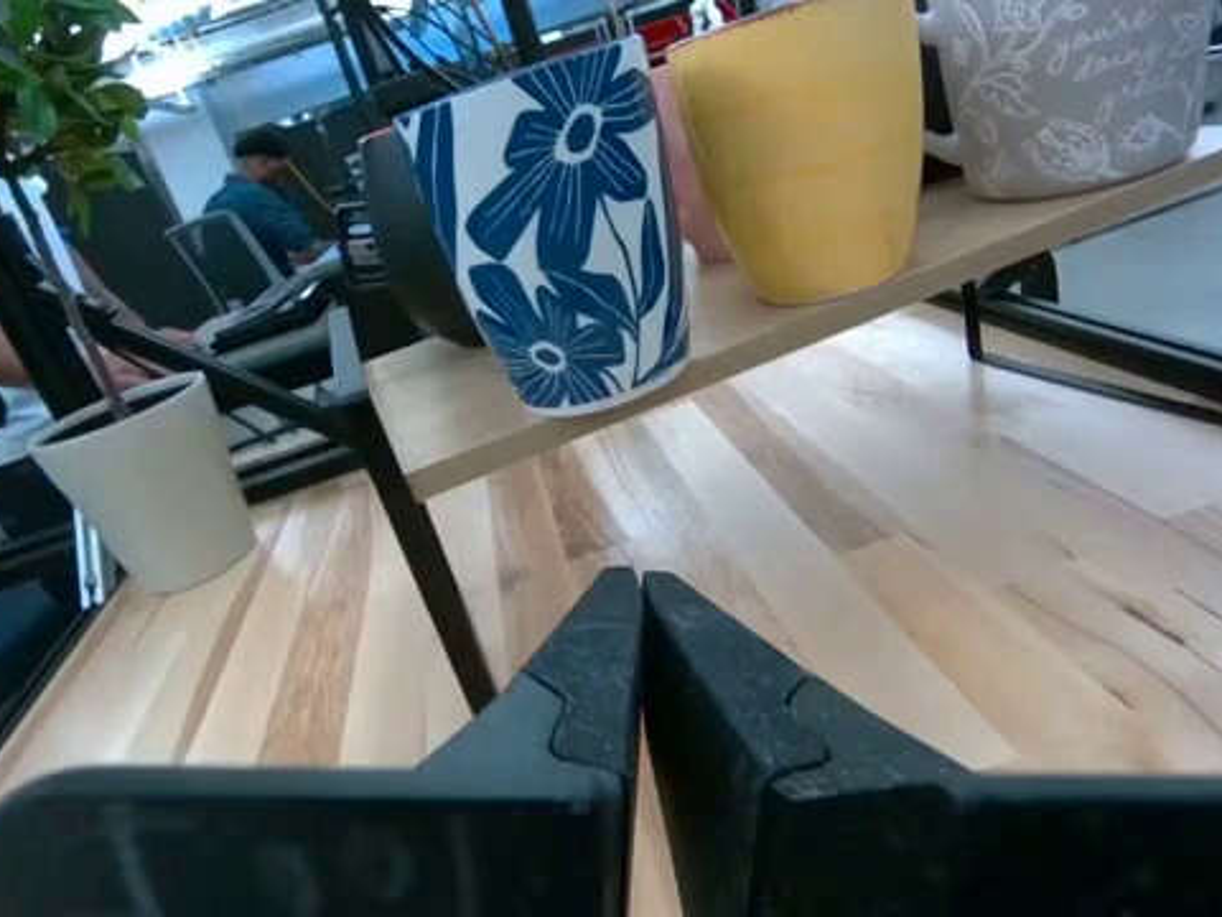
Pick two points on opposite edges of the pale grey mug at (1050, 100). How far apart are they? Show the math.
Real size ≈ 10.5 cm
Opposite edges: (948, 100), (1202, 100)
Size in pixels = 1202 - 948 = 254 px
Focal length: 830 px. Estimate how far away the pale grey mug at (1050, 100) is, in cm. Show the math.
Distance = focal length · real size / size in pixels = 830 · 10.5 / 254 = 34.3 cm
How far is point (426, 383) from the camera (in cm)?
38.3
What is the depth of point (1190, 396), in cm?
45.5
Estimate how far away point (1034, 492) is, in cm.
41.9
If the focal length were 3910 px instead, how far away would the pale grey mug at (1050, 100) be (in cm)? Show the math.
Distance = focal length · real size / size in pixels = 3910 · 10.5 / 254 = 161.6 cm
